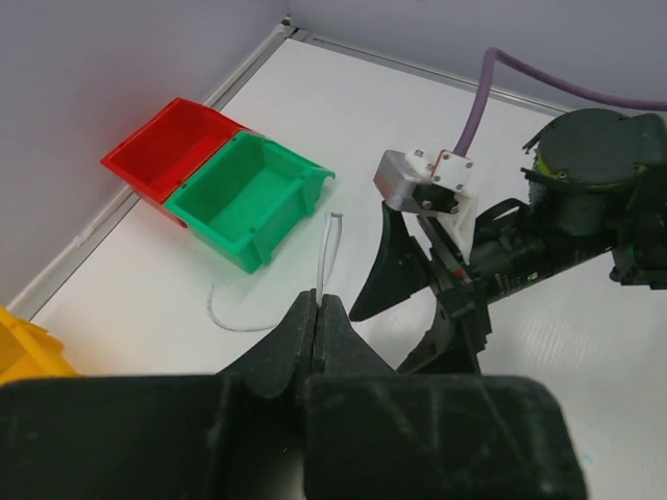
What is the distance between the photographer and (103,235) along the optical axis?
565 mm

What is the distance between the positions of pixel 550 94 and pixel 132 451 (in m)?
0.756

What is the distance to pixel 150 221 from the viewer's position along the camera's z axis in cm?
56.1

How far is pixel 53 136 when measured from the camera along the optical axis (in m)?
0.480

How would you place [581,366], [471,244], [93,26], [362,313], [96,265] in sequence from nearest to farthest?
[471,244], [362,313], [581,366], [93,26], [96,265]

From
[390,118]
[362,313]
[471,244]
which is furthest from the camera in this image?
[390,118]

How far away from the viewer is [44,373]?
1.524ft

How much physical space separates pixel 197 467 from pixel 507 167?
2.005 ft

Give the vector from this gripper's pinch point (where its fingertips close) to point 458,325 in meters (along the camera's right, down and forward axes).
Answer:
(0.081, 0.027, 0.102)

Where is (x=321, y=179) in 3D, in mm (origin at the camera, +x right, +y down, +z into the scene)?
(-20, -99, 531)

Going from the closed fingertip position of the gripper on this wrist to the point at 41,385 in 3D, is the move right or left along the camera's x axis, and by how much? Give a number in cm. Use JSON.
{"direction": "left", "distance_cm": 1.9}

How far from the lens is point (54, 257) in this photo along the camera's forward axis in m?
0.547

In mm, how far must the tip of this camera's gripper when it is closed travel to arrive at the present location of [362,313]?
231

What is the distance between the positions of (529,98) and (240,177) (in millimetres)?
472

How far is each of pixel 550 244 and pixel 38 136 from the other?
539mm

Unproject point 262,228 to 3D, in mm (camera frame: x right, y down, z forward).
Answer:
(-83, -31, 458)

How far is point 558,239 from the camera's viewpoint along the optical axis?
0.866 feet

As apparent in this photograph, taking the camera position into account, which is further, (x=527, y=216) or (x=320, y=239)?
(x=320, y=239)

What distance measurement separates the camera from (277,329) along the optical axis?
0.349 feet

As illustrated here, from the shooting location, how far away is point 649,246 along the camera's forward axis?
24.2 cm

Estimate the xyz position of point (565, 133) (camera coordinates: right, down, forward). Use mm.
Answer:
(133, -71, 234)

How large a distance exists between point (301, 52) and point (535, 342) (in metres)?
0.598

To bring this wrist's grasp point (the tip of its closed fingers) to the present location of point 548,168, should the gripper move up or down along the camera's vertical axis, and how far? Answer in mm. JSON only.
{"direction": "up", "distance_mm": 65}

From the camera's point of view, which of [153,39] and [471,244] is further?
[153,39]

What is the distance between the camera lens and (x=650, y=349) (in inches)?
17.34

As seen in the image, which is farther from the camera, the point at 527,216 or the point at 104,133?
the point at 104,133

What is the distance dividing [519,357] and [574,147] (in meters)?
0.286
